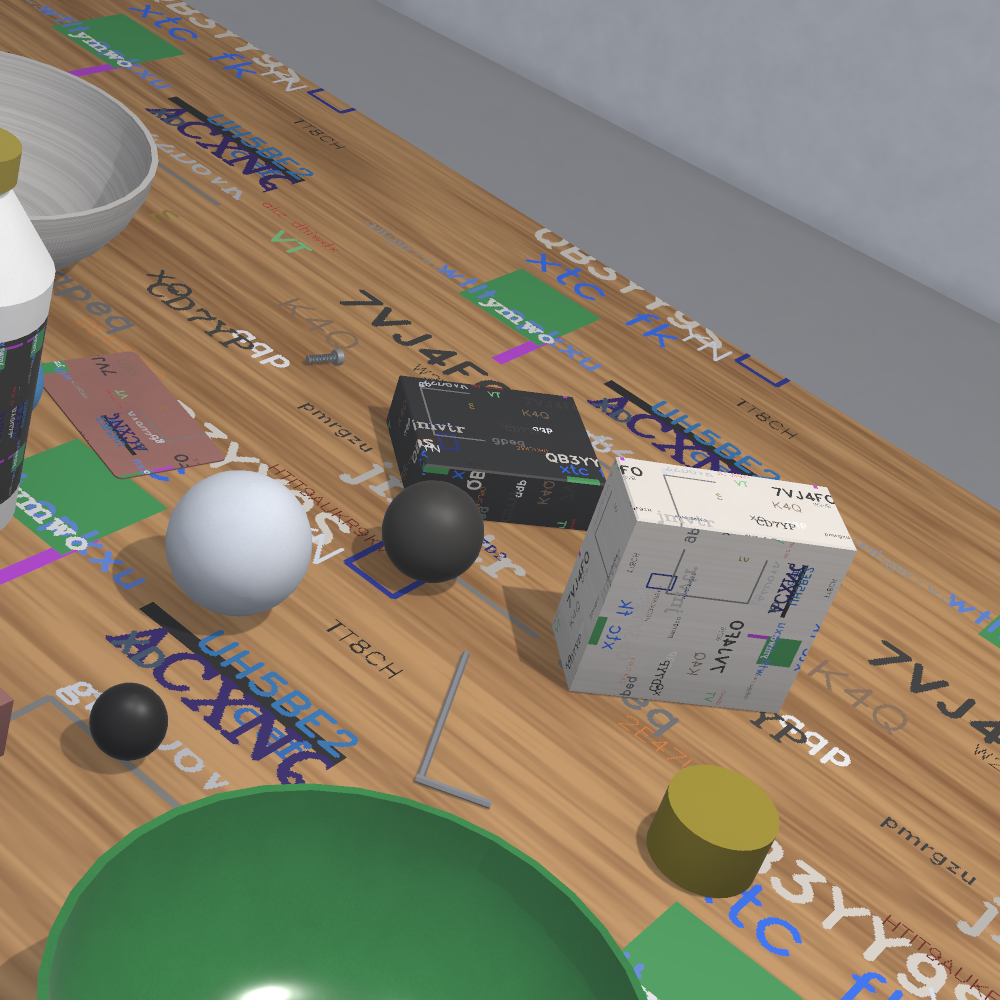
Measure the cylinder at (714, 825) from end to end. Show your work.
Real size ≈ 5.0 cm
Endpoints: (683, 888), (740, 774)
Size in the image = √((740 - 683)² + (888 - 774)²) = 127 px
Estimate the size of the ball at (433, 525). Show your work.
Real size ≈ 4.2 cm
Endpoints: (433, 481), (433, 582)
Size in the image = 582 - 481 = 101 px
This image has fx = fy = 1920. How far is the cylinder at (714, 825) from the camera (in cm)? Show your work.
Distance from the camera = focal length × real size / size in the image = 1920 × 5.0 / 127 = 75.6 cm
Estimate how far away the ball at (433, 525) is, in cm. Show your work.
Distance from the camera = focal length × real size / size in the image = 1920 × 4.2 / 101 = 79.8 cm
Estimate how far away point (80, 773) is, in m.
0.668
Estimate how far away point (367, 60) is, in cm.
355.9
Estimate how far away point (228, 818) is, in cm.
60.4
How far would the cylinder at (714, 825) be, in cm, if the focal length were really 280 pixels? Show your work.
Distance from the camera = focal length × real size / size in the image = 280 × 5.0 / 127 = 11.0 cm
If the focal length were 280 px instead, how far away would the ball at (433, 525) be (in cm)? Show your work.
Distance from the camera = focal length × real size / size in the image = 280 × 4.2 / 101 = 11.6 cm
